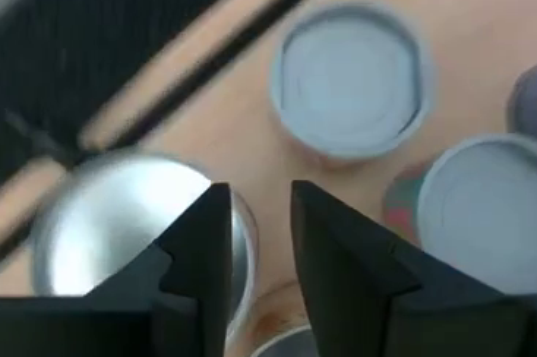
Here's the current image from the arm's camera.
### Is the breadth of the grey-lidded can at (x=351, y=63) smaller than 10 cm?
yes

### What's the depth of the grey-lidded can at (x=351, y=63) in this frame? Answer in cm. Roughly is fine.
The grey-lidded can at (x=351, y=63) has a depth from the camera of 19 cm.

